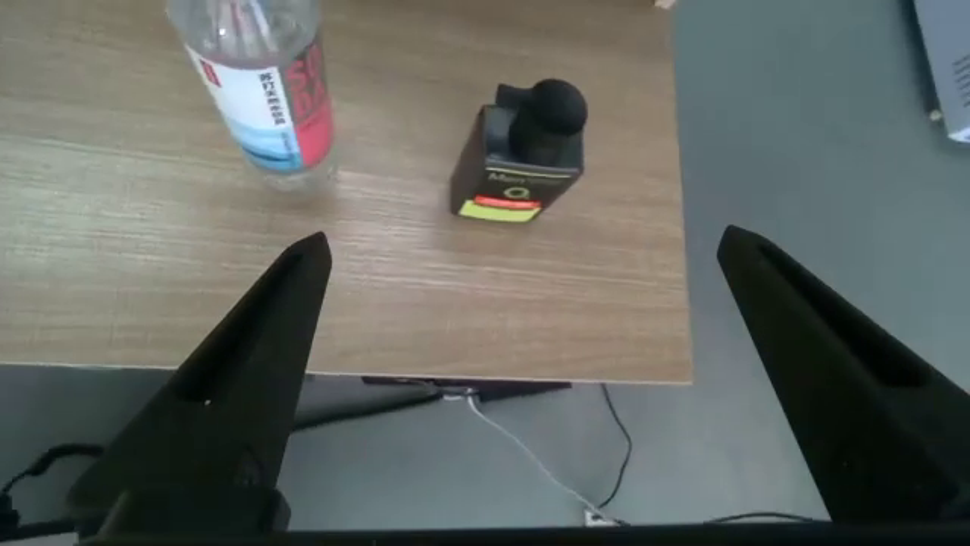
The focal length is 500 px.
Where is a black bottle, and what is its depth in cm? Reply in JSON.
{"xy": [520, 161], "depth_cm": 28.0}
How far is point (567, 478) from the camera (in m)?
1.090
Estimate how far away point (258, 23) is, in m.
0.198
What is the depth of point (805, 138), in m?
1.415
